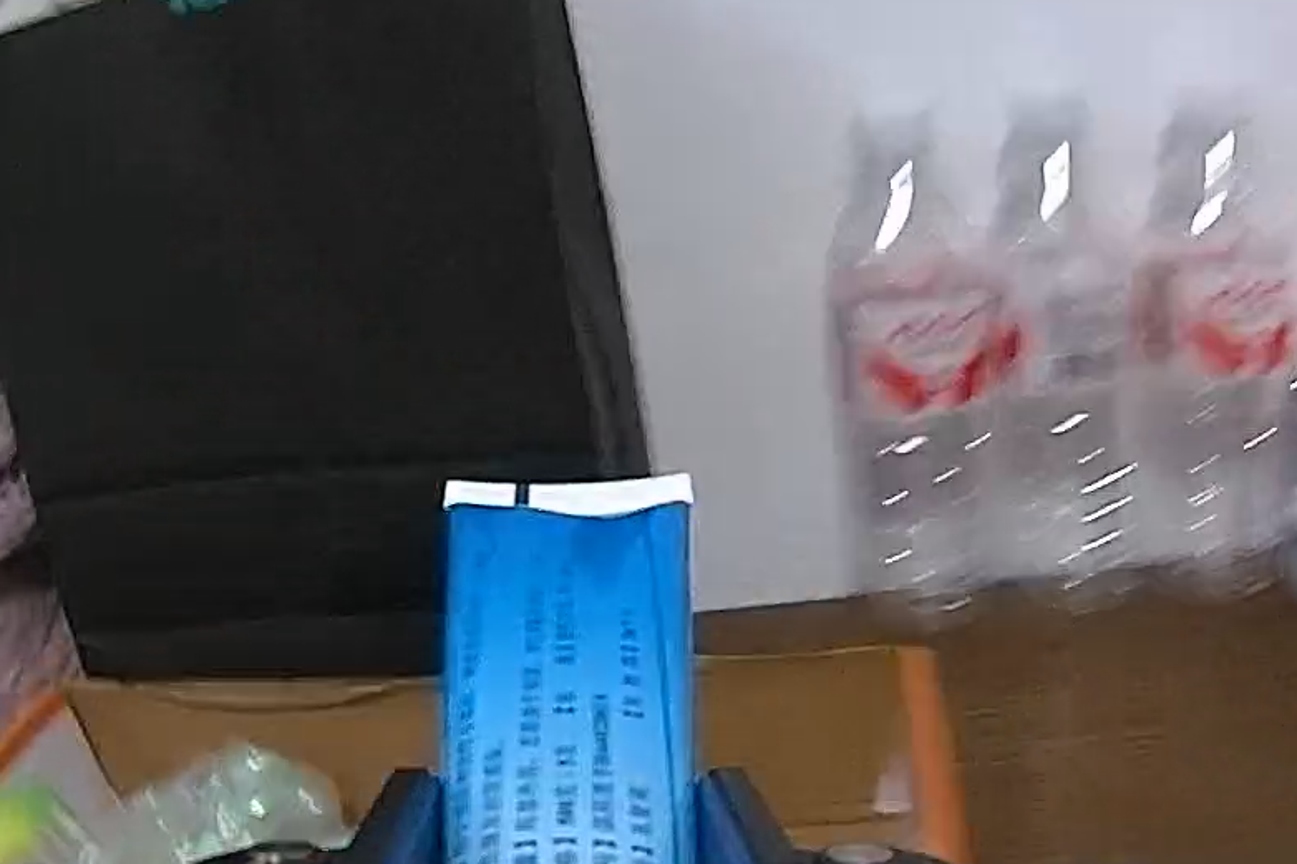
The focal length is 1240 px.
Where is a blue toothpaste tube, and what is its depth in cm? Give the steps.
Pixel: (526, 791)
Edge pixels: (445, 806), (692, 806)
Span in the image = 692 − 445 = 247 px
True span ≈ 2.7 cm
Depth = focal length × true span / span in the image = 1240 × 2.7 / 247 = 13.6 cm
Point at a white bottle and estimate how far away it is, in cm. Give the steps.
Pixel: (913, 297)
Edge pixels: (834, 371), (1002, 356)
Span in the image = √((1002 − 834)² + (371 − 356)²) = 169 px
True span ≈ 7.0 cm
Depth = focal length × true span / span in the image = 1240 × 7.0 / 169 = 51.4 cm
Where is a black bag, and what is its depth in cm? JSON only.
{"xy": [296, 237], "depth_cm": 43.5}
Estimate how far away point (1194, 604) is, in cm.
50.1
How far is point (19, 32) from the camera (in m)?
0.426
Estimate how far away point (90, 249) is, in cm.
45.2
